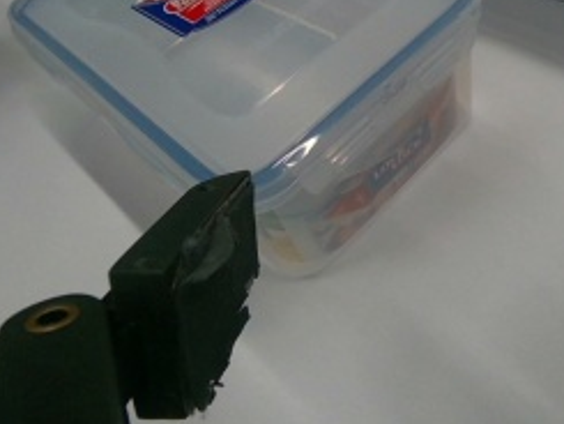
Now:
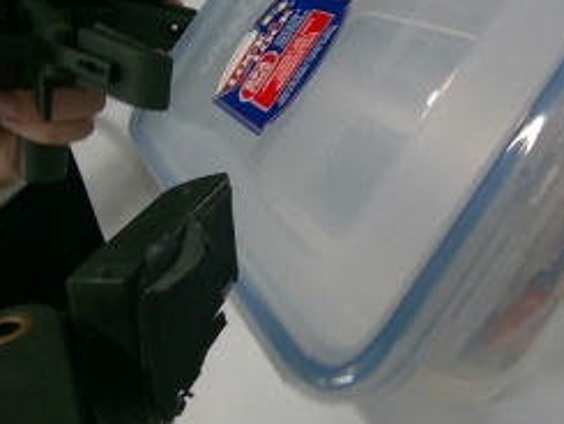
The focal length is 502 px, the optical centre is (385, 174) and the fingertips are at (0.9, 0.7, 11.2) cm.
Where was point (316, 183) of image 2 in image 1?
[226, 79]
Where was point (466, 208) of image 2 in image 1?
[350, 96]
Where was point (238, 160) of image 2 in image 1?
[156, 52]
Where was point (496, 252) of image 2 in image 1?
[363, 125]
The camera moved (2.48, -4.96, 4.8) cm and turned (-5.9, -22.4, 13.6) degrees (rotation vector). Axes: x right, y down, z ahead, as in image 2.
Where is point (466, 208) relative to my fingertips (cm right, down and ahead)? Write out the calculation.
Same point in image 1: (350, 96)
Lens distortion: small
With the camera's turn undone = (350, 96) rotated by (5.9, 22.4, -13.6) degrees = (526, 24)
Shift in y = 24 − 208 = -184 px
Pixels from centre = 24 − 174 = -150 px
Depth = (focal length × move down − pixels from centre × move ahead) ÷ shift = (502 × (-4.96) − (-150) × 4.8) ÷ (-184) = (-2489.92 − (-720)) ÷ (-184) = -1769.92 ÷ (-184) = 9.6 cm
Right of the camera = (x − centre x) × depth ÷ focal length = (466 − 385) × 9.6 ÷ 502 = 1.5 cm
Down from the camera = (y − centre y) × depth ÷ focal length = (208 − 174) × 9.6 ÷ 502 = 0.7 cm
Offset = (right, down, depth) − fingertips = (1.5, 0.7, 9.6) − (0.9, 0.7, 11.2) = (0.6, 0.0, -1.6) cm
Would closing now pinch that exact spot? yes
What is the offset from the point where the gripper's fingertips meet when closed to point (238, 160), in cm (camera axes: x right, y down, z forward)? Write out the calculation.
Same point in image 1: (156, 52)
Lens distortion: small
With the camera's turn undone = (156, 52) rotated by (5.9, 22.4, -13.6) degrees = (336, 42)
Shift in y = 42 − 160 = -118 px
Pixels from centre = 42 − 174 = -132 px
Depth = (focal length × move down − pixels from centre × move ahead) ÷ shift = (502 × (-4.96) − (-132) × 4.8) ÷ (-118) = (-2489.92 − (-633.6)) ÷ (-118) = -1856.32 ÷ (-118) = 15.7 cm
Right of the camera = (x − centre x) × depth ÷ focal length = (238 − 385) × 15.7 ÷ 502 = -4.6 cm
Down from the camera = (y − centre y) × depth ÷ focal length = (160 − 174) × 15.7 ÷ 502 = -0.4 cm
Offset = (right, down, depth) − fingertips = (-4.6, -0.4, 15.7) − (0.9, 0.7, 11.2) = (-5.5, -1.1, 4.5) cm
Would closing now pinch that exact spot? no
